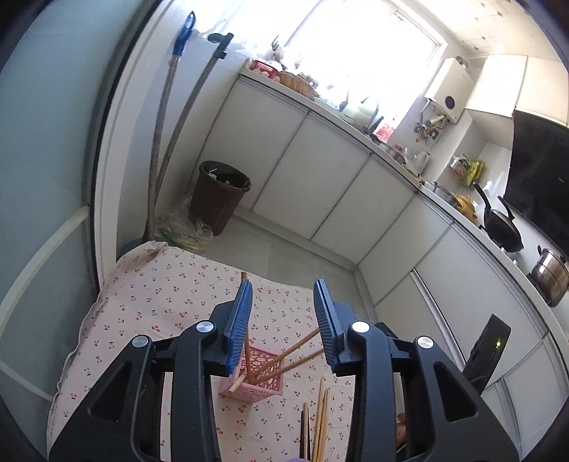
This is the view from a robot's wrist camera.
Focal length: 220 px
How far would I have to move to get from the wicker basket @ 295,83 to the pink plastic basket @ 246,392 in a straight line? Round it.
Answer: 126 cm.
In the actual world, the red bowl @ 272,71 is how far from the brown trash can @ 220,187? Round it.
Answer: 70 cm.
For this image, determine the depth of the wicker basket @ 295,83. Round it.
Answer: 98 cm.
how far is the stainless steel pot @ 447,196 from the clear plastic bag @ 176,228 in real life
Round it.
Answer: 148 cm.
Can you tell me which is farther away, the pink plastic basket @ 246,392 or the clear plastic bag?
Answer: The clear plastic bag.
